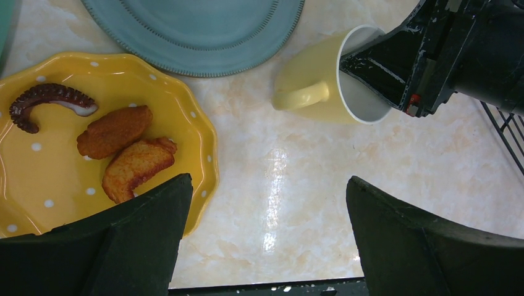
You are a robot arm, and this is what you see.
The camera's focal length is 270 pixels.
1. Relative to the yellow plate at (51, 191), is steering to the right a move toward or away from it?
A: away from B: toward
A
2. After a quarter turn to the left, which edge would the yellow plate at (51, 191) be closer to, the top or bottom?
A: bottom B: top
A
